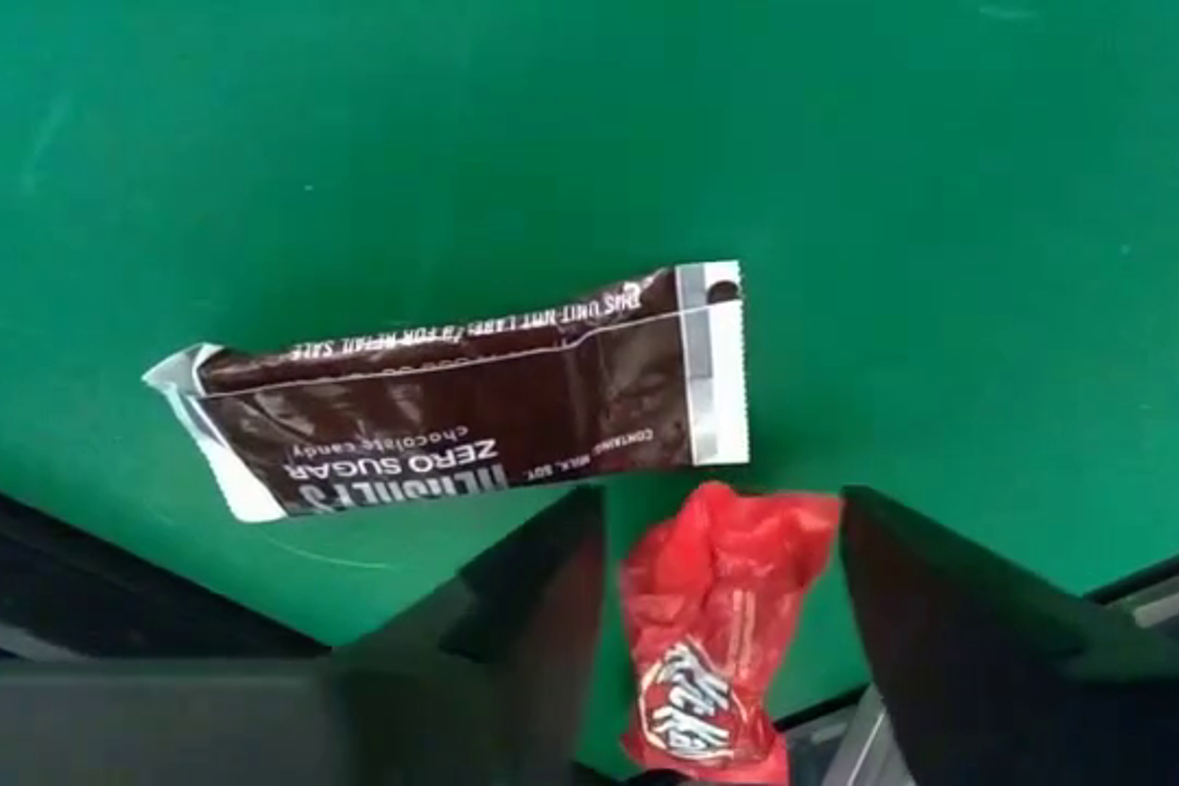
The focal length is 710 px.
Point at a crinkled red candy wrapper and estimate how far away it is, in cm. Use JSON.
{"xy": [717, 623], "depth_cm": 10.5}
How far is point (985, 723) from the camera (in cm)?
6.8
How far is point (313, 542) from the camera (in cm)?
12.8
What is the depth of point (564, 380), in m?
0.096
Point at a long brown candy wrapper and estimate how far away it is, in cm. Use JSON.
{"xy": [468, 394], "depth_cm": 9.5}
